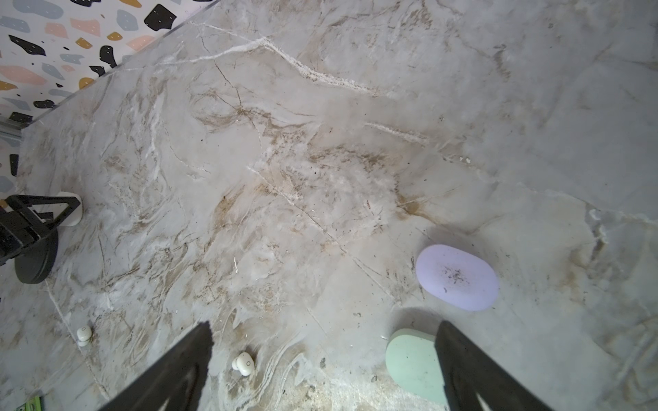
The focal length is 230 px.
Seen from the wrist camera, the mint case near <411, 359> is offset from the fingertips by 7 cm to the right.
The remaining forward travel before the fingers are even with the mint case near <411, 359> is 5 cm.
